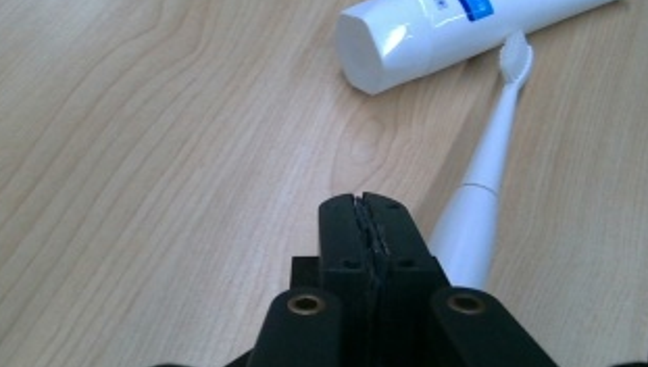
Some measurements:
Say the depth of the spot at pixel (44, 261). Round it. Don't use digits. seventeen centimetres
Which one is closer to the lens, the spot at pixel (401, 42) or the spot at pixel (192, 80), in this image? the spot at pixel (401, 42)
Please verify whether the lens is less than 15 centimetres from the spot at pixel (55, 34). Reply YES or NO. NO
Estimate how far from the lens the spot at pixel (524, 267) is. Round it. Don't use digits. eighteen centimetres
